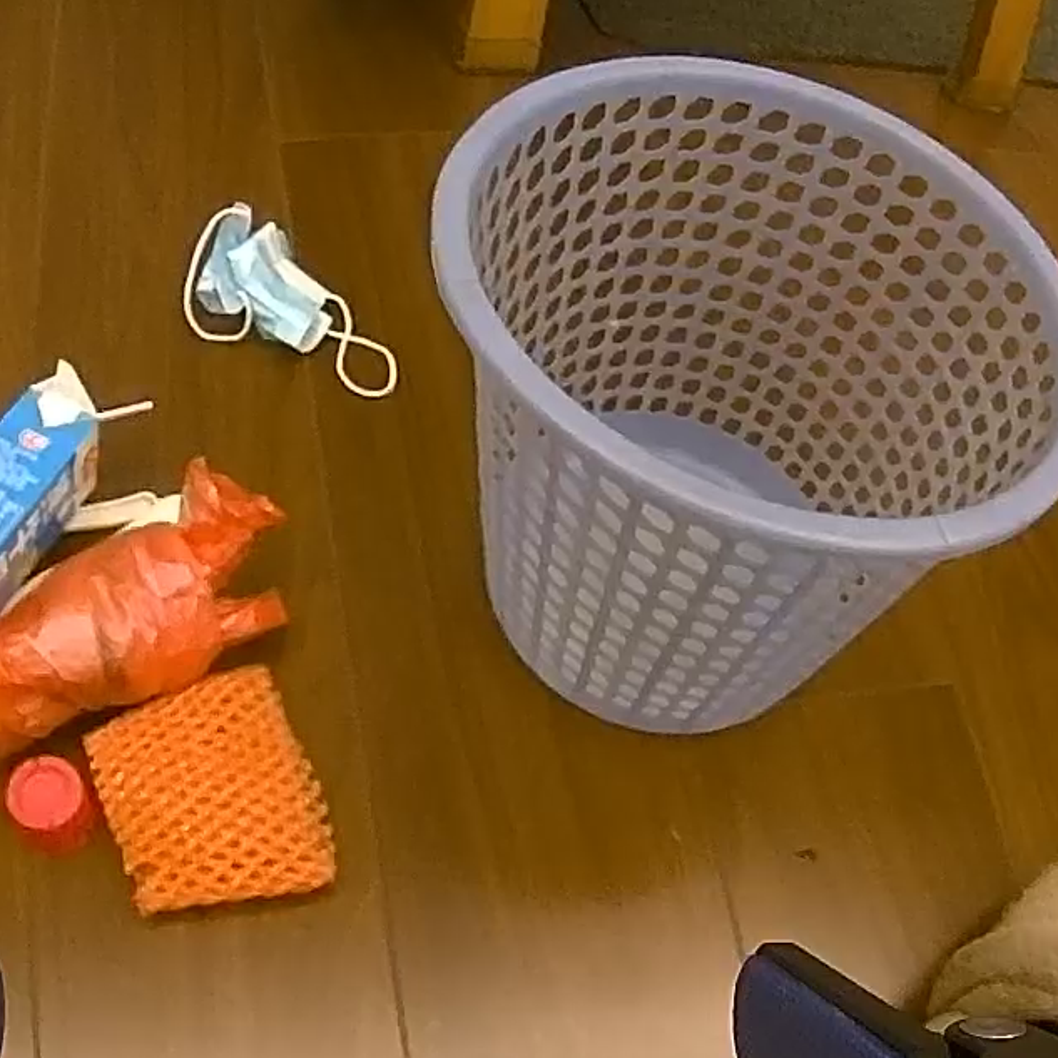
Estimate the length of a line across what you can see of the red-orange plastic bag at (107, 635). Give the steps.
Real size ≈ 6.8 cm
Opposite edges: (55, 566), (153, 695)
Size in the image = √((153 − 55)² + (695 − 566)²) = 162 px
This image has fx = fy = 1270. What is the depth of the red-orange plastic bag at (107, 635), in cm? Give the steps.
Distance = focal length × real size / size in the image = 1270 × 6.8 / 162 = 53.3 cm
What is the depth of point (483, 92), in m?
0.771
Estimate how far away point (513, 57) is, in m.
0.771
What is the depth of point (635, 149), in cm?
47.6
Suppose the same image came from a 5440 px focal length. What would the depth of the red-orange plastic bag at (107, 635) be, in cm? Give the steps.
Distance = focal length × real size / size in the image = 5440 × 6.8 / 162 = 228.3 cm
